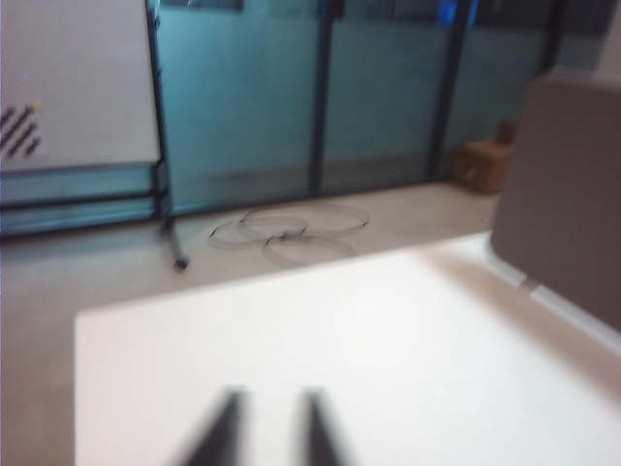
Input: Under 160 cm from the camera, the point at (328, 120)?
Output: no
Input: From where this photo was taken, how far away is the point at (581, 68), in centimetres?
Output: Estimated at 351.7 cm.
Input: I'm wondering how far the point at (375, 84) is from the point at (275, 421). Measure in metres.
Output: It's about 2.755 m.
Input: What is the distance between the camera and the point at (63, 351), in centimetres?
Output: Estimated at 153.1 cm.
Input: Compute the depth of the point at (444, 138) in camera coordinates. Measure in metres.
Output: Roughly 3.332 m.
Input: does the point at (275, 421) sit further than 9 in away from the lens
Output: yes
